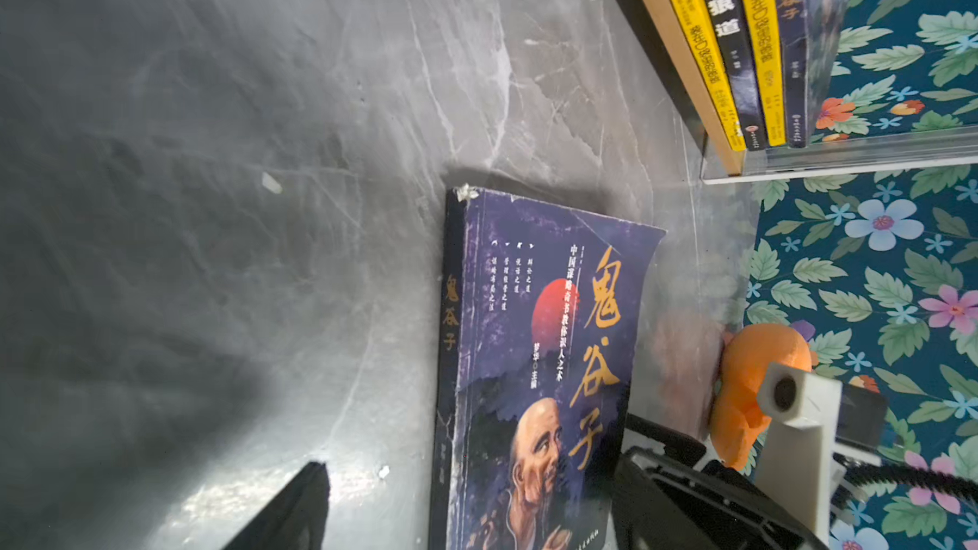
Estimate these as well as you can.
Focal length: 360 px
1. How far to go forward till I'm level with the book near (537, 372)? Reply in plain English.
Along the gripper's pointing direction, the book near (537, 372) lies ahead of the fingertips by 0.08 m.
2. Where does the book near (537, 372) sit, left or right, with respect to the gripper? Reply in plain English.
To bring the tool in line with the book near (537, 372), nudge it right.
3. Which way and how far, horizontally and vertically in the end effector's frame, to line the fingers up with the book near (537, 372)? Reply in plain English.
The alignment correction needed for the book near (537, 372) in the gripper's frame is 0.03 m to the right and 0.03 m down.
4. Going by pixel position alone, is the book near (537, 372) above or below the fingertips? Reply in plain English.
In the picture, the book near (537, 372) is above the fingertips.
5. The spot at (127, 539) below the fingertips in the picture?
Yes.
